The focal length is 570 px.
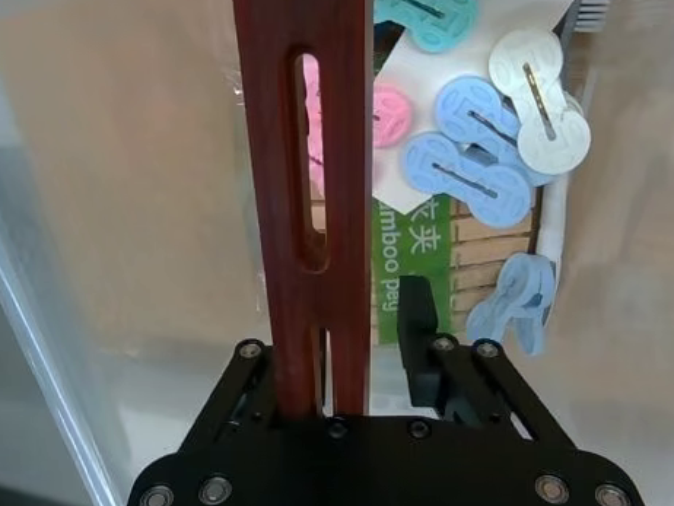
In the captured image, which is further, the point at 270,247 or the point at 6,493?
the point at 6,493

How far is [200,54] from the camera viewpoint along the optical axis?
23.7cm

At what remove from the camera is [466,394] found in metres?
0.144

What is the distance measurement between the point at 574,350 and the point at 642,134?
0.418ft

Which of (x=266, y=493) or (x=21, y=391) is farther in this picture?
(x=21, y=391)

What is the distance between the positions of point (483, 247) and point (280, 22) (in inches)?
7.71

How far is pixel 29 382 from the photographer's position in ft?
4.500

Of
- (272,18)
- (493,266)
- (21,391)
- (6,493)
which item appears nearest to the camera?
(272,18)

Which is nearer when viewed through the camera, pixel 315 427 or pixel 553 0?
pixel 315 427

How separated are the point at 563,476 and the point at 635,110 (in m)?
0.178

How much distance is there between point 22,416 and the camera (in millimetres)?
1459

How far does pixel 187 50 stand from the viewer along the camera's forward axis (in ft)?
0.773

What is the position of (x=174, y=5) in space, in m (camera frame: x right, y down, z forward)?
(-0.066, -0.101, 0.227)

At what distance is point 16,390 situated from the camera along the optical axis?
1.403 metres

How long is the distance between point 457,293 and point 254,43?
0.210 metres

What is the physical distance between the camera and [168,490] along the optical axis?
0.365 feet

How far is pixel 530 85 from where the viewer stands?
0.201m

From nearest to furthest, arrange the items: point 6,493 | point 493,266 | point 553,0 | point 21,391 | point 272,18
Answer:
point 272,18 → point 553,0 → point 493,266 → point 21,391 → point 6,493

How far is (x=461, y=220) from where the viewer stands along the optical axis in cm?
25.5

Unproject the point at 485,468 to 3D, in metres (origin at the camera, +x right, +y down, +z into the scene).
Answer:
(0.029, 0.043, 0.115)

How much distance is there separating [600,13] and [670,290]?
146 mm

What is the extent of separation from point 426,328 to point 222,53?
0.484 feet

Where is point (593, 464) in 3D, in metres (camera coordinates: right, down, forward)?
(0.051, 0.042, 0.116)
